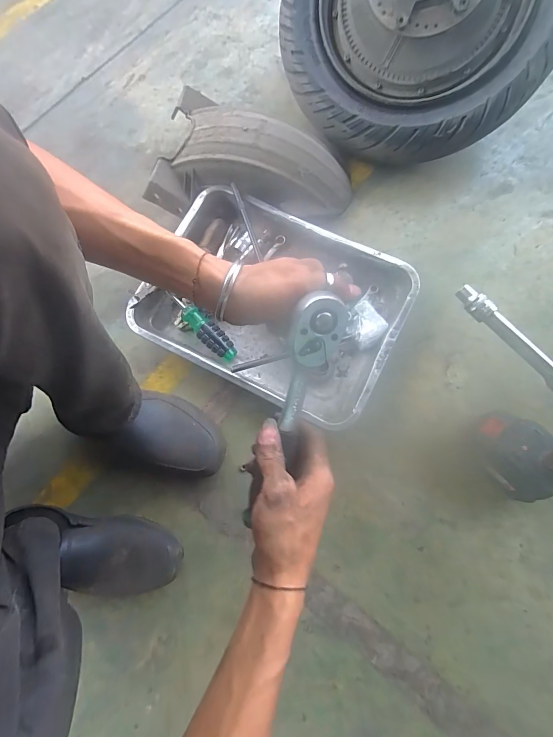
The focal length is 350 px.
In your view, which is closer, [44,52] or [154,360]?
[154,360]

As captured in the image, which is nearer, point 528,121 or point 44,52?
point 528,121

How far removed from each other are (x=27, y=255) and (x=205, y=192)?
0.48 m

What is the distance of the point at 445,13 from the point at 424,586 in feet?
2.69

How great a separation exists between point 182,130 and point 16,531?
2.348 ft

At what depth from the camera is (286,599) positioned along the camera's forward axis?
25.7 cm

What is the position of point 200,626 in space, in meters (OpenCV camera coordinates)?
(-0.106, 0.359, 0.494)

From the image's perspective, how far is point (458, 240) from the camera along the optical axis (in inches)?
24.17

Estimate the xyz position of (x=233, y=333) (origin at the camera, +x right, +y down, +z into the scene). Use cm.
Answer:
(-7.1, -5.8, 58.9)

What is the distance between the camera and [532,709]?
0.46 metres

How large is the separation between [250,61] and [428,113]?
400 millimetres

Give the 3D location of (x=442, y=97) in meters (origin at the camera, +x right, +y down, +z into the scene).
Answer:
(0.267, -0.436, 0.570)

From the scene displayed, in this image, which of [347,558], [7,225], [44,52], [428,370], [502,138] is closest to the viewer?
[7,225]

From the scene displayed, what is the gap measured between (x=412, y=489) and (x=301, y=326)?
370mm

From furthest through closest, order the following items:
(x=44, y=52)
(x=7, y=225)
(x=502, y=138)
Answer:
(x=44, y=52) → (x=502, y=138) → (x=7, y=225)

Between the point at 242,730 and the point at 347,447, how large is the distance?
35.7 centimetres

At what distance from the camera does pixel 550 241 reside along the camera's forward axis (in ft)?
2.01

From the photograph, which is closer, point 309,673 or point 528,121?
point 309,673

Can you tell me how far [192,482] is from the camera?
535 millimetres

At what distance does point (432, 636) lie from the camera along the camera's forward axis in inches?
19.10

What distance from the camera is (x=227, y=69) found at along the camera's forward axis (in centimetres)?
72.3

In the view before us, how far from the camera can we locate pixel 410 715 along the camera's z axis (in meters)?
0.46

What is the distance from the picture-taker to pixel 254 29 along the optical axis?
74.3cm
